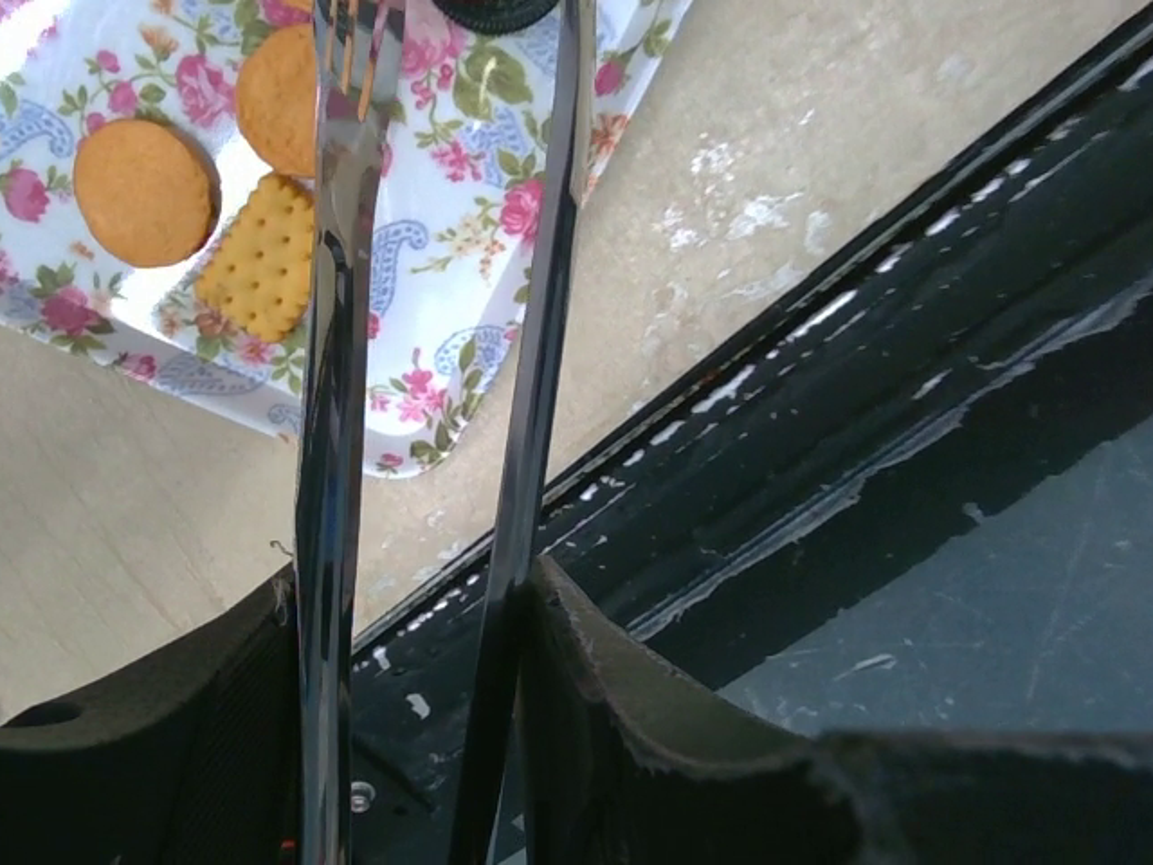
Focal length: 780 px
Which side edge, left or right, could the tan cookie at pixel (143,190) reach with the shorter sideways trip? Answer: left
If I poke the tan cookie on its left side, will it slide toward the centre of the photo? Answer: yes
